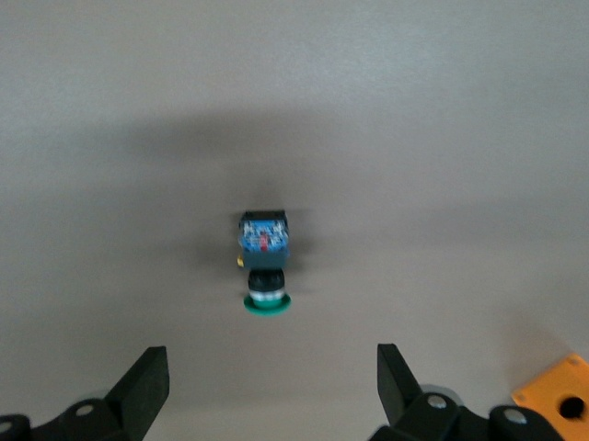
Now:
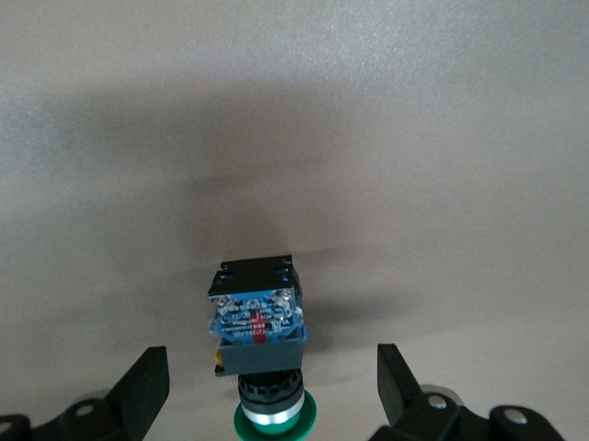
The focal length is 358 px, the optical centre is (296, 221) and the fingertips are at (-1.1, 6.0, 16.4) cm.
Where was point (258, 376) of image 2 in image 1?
[260, 270]
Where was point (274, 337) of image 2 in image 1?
[271, 249]
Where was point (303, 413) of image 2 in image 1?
[283, 301]
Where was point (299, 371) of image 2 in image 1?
[282, 272]
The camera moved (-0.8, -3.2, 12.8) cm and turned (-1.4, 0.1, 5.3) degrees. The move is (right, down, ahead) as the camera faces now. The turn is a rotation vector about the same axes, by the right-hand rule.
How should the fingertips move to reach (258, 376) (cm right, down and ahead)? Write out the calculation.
Match in image 1: (260, 270)
Lens distortion: small
With the camera's turn undone = (260, 270) rotated by (1.4, -0.1, -5.3) degrees = (264, 264)
Disparity in y = 264 - 376 = -112 px
Pixels from centre = 264 - 221 = 43 px
Depth = (focal length * move down - pixels from centre * move ahead) / disparity = (358 * (-3.2) - 43 * 12.8) / (-112) = (-1145.6 - 550.4) / (-112) = -1696 / (-112) = 15.1 cm
Right of the camera = (x - centre x) * depth / focal length = (258 - 296) * 15.1 / 358 = -1.6 cm
Down from the camera = (y - centre y) * depth / focal length = (376 - 221) * 15.1 / 358 = 6.5 cm
From the fingertips = (right, down, depth) - fingertips = (-1.6, 6.5, 15.1) - (-1.1, 6.0, 16.4) = (-0.5, 0.5, -1.3) cm
Between the fingers? yes
